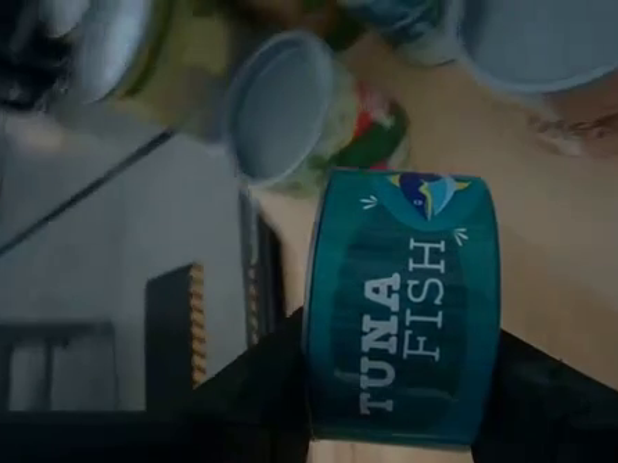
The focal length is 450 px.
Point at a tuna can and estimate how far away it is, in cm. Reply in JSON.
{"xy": [403, 308], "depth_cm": 7.6}
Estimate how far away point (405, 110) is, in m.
0.20
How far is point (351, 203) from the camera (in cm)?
8.4
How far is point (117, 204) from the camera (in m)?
2.53
